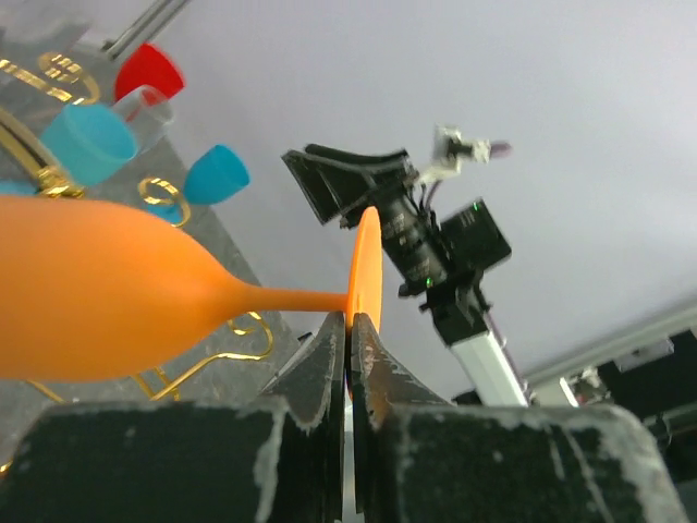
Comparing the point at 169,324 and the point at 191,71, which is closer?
the point at 169,324

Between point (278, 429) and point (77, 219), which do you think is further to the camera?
point (77, 219)

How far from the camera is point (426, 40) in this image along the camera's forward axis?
76.5cm

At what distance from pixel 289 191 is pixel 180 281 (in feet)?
2.491

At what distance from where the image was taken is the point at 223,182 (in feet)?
2.190

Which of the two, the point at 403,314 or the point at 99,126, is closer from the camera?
the point at 99,126

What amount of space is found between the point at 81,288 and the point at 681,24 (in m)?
0.897

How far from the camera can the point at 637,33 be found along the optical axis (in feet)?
2.253

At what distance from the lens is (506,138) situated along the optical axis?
0.769 metres

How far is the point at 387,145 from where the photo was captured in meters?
0.824

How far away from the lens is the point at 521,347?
85.1cm

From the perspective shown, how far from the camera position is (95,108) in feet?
1.607

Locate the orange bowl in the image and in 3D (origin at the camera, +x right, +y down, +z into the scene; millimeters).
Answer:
(98, 289), at (-87, 10, 143)

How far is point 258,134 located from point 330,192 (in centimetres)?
53.1

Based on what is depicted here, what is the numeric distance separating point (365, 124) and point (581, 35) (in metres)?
0.396

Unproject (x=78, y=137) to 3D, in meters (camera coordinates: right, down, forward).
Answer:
(-0.288, -0.128, 0.439)

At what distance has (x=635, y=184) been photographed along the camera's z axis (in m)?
0.735

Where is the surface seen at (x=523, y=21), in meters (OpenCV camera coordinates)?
(0.288, -0.411, 0.721)
